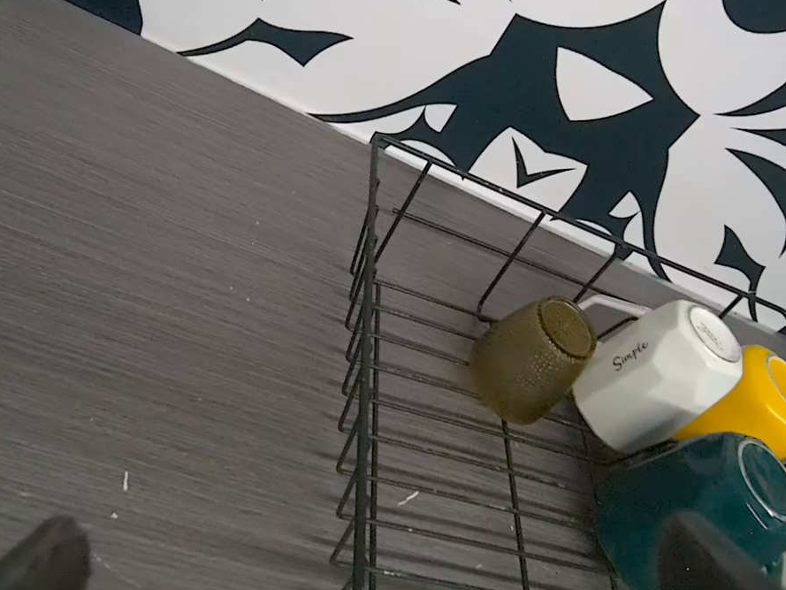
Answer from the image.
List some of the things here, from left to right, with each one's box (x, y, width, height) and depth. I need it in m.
- olive brown cup: [469, 296, 128, 129]; 0.425 m
- white cup: [573, 295, 171, 156]; 0.449 m

